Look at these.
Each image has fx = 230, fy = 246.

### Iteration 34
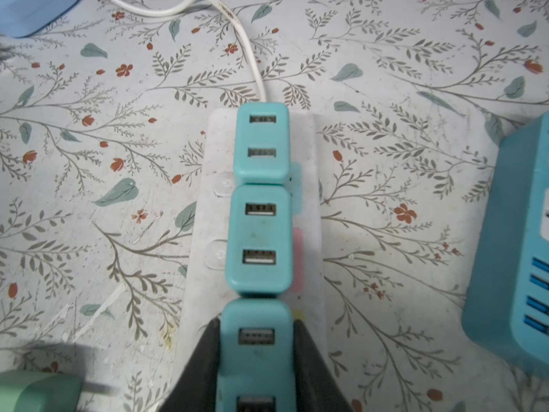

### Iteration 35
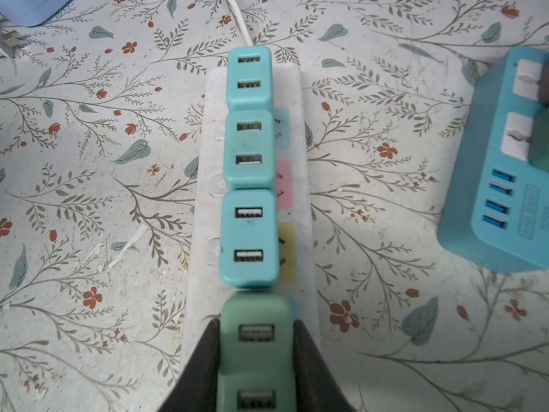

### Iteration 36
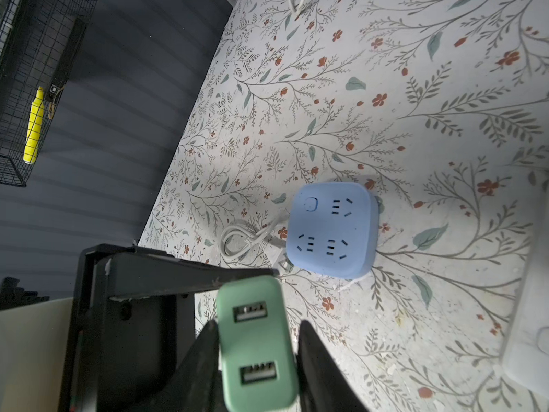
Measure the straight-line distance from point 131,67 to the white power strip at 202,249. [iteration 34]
Approx. 20.0 centimetres.

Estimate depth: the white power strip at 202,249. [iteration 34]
Approx. 13.3 centimetres.

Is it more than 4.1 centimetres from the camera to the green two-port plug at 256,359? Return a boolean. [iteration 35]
True

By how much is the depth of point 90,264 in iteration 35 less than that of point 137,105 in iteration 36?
39.9 centimetres.

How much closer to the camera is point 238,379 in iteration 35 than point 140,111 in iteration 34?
12.5 centimetres.

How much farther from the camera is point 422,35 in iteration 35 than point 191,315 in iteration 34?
11.4 centimetres.

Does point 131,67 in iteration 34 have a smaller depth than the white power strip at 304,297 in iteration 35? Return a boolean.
False

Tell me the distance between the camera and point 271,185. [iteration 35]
Approx. 11.2 centimetres.

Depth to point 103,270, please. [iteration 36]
Approx. 11.3 centimetres.

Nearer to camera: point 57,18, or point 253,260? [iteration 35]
Point 253,260.

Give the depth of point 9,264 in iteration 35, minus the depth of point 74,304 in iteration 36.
5.7 centimetres.

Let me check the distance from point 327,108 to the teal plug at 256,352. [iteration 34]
Approx. 19.0 centimetres.

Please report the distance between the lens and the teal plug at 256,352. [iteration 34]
Approx. 7.7 centimetres.

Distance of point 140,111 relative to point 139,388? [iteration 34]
Approx. 19.8 centimetres.

